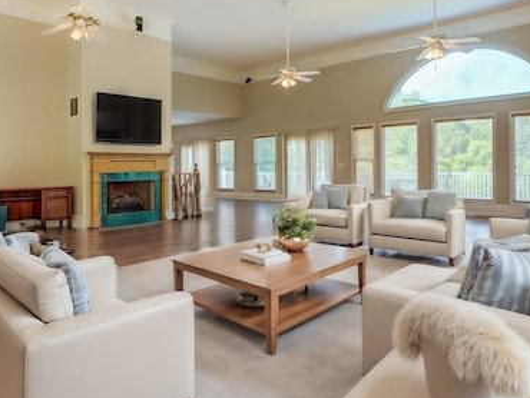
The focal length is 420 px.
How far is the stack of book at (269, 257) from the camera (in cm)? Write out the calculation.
Edge pixels: (241, 257), (291, 257)
Real size ≈ 37.8 cm
Size in pixels = 291 − 241 = 50 px
Depth = focal length × real size ÷ size in pixels = 420 × 37.8 ÷ 50 = 317.5 cm
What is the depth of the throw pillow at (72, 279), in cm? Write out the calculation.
Edge pixels: (50, 246), (88, 312)
Real size ≈ 29.3 cm
Size in pixels = √((88 − 50)² + (312 − 246)²) = 76 px
Depth = focal length × real size ÷ size in pixels = 420 × 29.3 ÷ 76 = 161.9 cm
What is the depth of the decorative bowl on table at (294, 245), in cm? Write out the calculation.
Edge pixels: (274, 242), (310, 243)
Real size ≈ 30.1 cm
Size in pixels = √((310 − 274)² + (243 − 242)²) = 36 px
Depth = focal length × real size ÷ size in pixels = 420 × 30.1 ÷ 36 = 351.2 cm
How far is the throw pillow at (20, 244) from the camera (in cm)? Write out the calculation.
Edge pixels: (5, 240), (39, 240)
Real size ≈ 21.9 cm
Size in pixels = 39 − 5 = 34 px
Depth = focal length × real size ÷ size in pixels = 420 × 21.9 ÷ 34 = 270.5 cm
